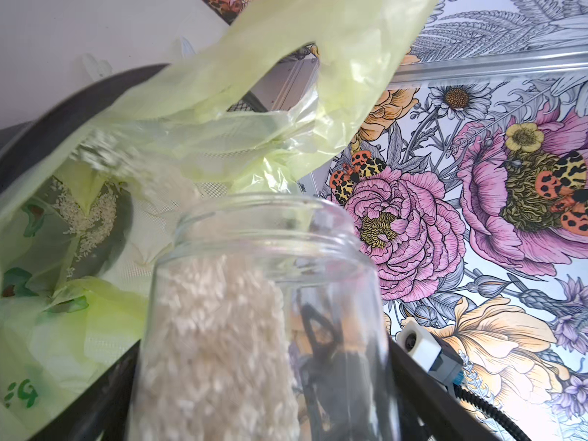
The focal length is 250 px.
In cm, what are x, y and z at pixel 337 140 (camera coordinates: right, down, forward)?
(2.9, -5.2, 17.4)

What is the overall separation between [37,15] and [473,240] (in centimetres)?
84.2

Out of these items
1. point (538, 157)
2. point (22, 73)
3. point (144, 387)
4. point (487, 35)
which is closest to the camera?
point (144, 387)

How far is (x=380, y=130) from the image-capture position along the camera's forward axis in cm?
71.1

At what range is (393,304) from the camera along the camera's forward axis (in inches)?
28.45

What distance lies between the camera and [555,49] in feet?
1.774

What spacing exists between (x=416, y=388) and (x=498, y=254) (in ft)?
2.283

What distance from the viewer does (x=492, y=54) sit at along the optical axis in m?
0.577

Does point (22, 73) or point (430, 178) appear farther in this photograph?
point (430, 178)

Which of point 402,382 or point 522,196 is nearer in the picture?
point 402,382

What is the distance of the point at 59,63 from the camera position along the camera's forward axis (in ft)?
0.798

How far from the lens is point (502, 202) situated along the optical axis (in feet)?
2.025

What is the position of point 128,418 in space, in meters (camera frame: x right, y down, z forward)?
(-0.048, 0.054, 0.068)

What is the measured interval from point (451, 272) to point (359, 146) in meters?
0.385

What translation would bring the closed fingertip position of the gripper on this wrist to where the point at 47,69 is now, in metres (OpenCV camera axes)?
(-0.258, -0.202, 0.139)

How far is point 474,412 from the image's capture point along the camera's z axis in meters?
0.279

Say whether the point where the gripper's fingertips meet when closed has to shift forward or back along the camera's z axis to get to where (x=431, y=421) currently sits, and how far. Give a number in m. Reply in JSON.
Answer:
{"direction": "back", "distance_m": 0.025}

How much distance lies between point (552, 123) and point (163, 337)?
79.8 cm

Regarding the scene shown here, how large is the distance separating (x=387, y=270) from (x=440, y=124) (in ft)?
1.236

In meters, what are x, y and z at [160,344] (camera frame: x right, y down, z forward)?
(-0.037, 0.032, 0.065)

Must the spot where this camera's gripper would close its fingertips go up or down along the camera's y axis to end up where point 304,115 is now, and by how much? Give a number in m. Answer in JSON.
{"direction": "up", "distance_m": 0.113}

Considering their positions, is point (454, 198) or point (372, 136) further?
point (372, 136)

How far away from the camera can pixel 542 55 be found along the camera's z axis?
55.2cm

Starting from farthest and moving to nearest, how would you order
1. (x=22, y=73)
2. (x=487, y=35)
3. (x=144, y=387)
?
(x=487, y=35) > (x=22, y=73) > (x=144, y=387)

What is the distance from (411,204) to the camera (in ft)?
2.267

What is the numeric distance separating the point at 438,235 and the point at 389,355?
669 mm

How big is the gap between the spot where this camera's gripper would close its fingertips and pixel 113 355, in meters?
0.174
